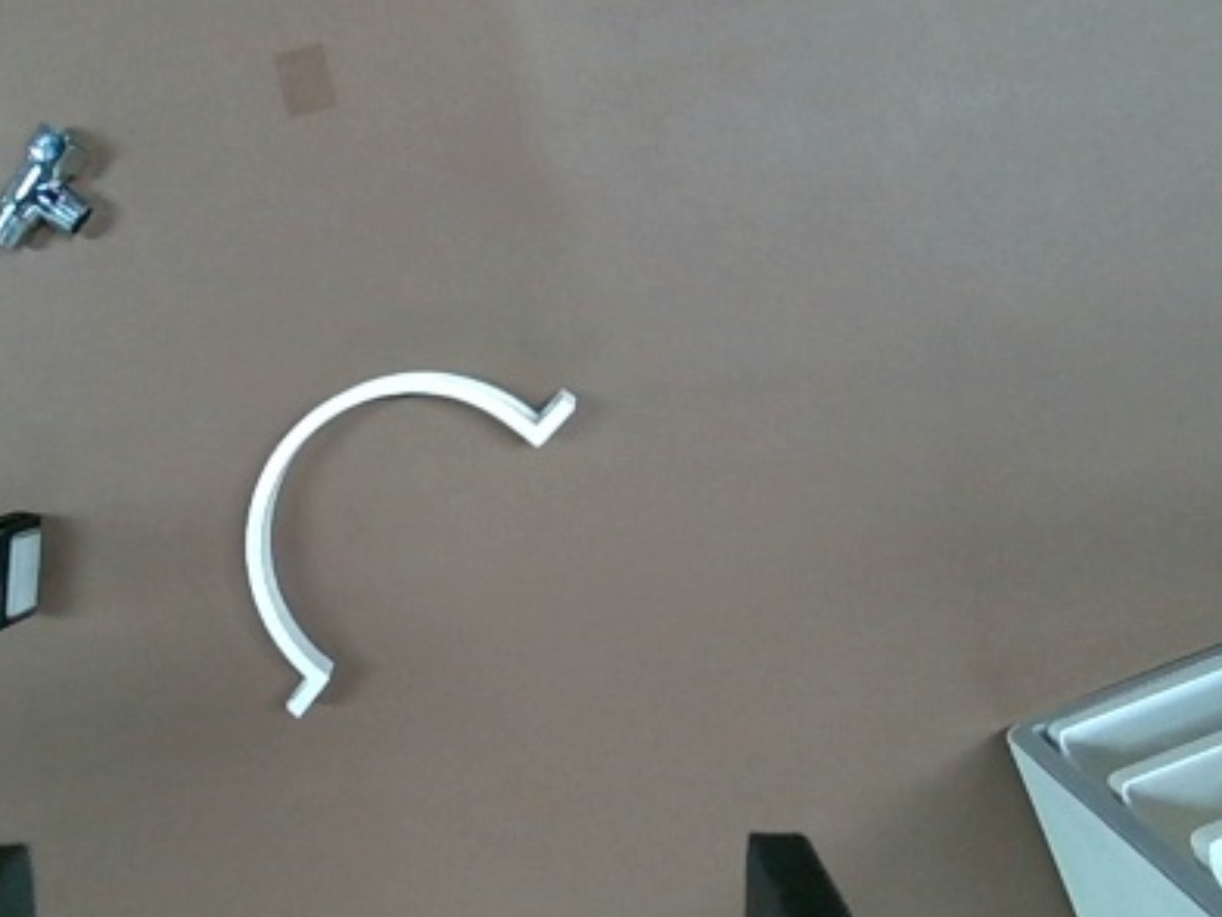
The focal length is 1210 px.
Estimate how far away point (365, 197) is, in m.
0.56
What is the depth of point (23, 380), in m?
0.57
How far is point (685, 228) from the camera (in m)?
0.56
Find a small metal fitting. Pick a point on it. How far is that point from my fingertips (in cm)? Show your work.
Where the fingertips would meet: at (397, 863), depth ≈ 16.4 cm
Small metal fitting: at (38, 194), depth ≈ 55.0 cm
Ahead = object depth - fingertip depth = 55.0 - 16.4 = 38.6 cm
Right of the fingertips ≈ -18.8 cm
Down from the fingertips ≈ -16.0 cm
Distance = √(ahead² + right² + down²) = √(38.6² + (-18.8)² + (-16.0)²) = 45.8 cm
